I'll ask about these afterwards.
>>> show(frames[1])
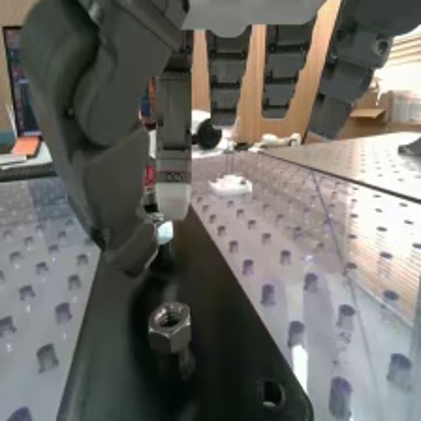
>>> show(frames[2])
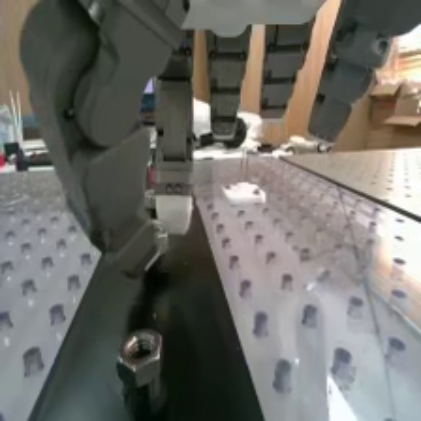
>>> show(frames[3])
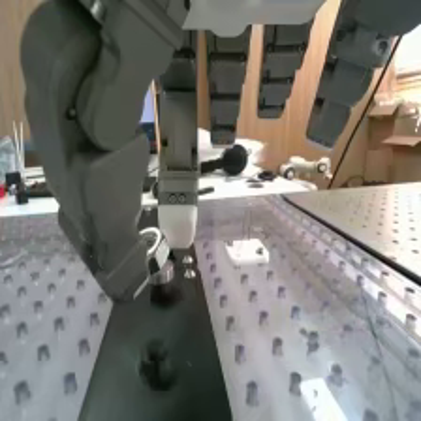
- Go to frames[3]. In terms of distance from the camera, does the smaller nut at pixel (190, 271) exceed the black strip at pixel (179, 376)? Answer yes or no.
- yes
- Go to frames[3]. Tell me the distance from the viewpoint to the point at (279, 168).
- about 107.3 inches
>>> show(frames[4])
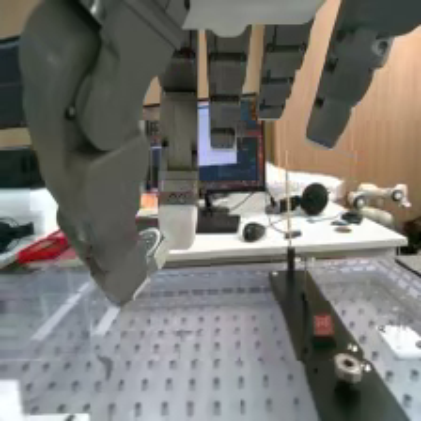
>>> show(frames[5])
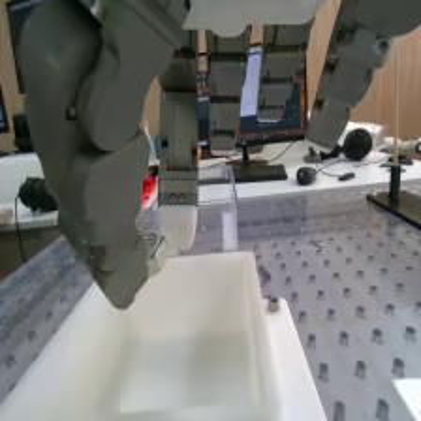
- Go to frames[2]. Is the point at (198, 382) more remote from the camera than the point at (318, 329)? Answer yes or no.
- no
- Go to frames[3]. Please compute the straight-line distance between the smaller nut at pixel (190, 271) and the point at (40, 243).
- about 8.7 inches
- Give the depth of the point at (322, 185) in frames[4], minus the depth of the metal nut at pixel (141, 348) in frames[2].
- 40.2 inches
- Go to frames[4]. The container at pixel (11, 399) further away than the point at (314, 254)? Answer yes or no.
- no
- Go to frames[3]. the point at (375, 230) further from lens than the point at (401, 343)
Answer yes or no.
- yes
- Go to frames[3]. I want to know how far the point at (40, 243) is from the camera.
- about 12.7 inches
